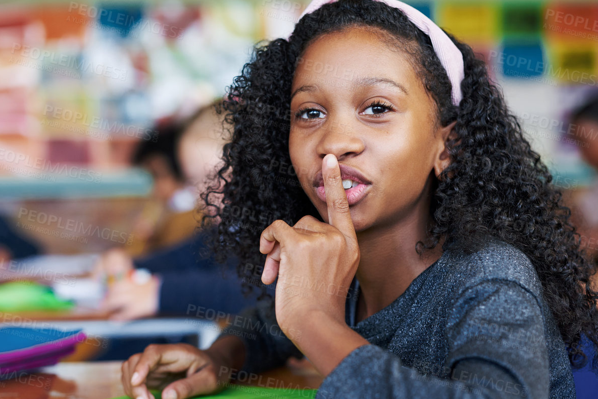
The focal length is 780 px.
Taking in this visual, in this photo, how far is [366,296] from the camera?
134 cm

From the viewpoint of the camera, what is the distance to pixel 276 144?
1471 mm

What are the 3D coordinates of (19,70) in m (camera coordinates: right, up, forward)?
(-1.69, 0.78, 4.69)

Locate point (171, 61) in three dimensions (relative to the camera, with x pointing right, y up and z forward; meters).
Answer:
(-0.78, 0.84, 4.81)

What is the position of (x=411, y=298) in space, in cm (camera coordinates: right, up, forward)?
(17, -15, 115)

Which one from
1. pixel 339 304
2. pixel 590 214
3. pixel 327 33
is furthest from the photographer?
pixel 590 214

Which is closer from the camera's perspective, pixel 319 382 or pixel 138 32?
pixel 319 382

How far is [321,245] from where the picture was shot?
1018mm

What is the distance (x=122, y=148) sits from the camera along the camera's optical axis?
4.75m

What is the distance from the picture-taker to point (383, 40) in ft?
3.94

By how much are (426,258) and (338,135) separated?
10.3 inches

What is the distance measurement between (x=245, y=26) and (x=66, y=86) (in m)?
1.15

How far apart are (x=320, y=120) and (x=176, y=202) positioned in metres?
2.39

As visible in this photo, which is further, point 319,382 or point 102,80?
point 102,80

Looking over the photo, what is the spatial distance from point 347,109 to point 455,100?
0.22 metres

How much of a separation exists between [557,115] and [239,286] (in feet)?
10.7

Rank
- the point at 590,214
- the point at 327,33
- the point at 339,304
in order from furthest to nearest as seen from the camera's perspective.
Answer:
the point at 590,214 → the point at 327,33 → the point at 339,304

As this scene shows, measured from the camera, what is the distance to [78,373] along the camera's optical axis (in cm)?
138

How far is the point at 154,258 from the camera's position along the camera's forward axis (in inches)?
111

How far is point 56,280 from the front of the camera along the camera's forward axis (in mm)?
2618

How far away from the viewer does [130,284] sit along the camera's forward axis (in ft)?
7.78

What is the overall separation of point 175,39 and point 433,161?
3768 mm

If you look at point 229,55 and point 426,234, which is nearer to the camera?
point 426,234
